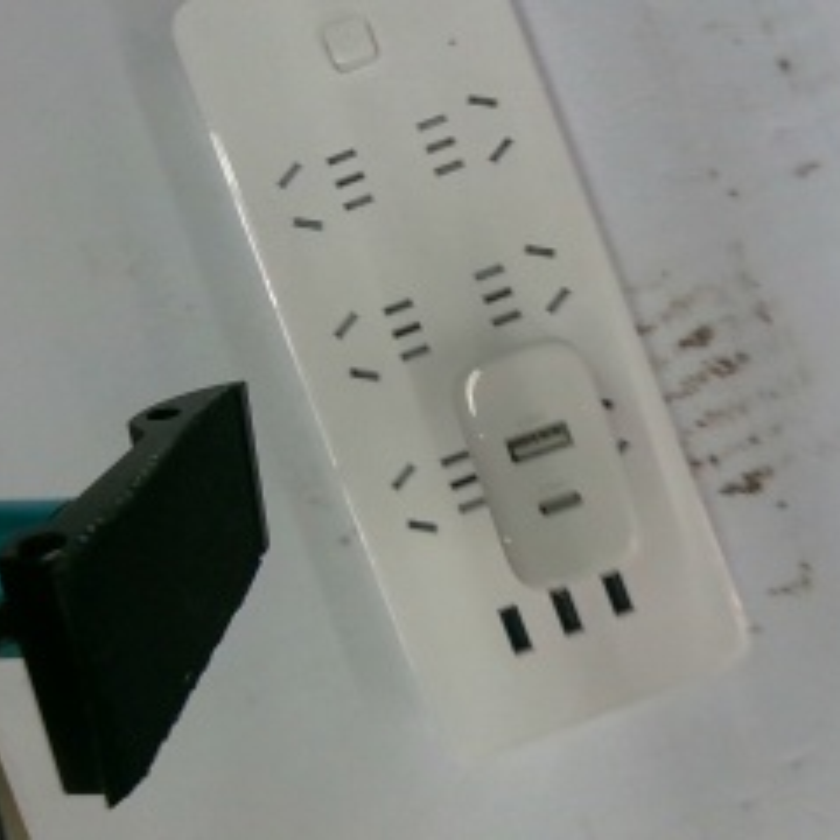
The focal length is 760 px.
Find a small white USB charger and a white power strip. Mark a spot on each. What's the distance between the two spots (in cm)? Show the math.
Small white USB charger: pixel (547, 460), depth ≈ 19.7 cm
White power strip: pixel (362, 246), depth ≈ 19.8 cm
Gap across the image ≈ 7.3 cm
Depth gap = 19.8 − 19.7 = 0.1 cm
Total distance = √(gap across the image² + depth gap²) = √(7.3² + 0.1²) = 7.3 cm
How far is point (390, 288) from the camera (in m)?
0.198
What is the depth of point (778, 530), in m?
0.225
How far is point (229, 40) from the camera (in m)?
0.198
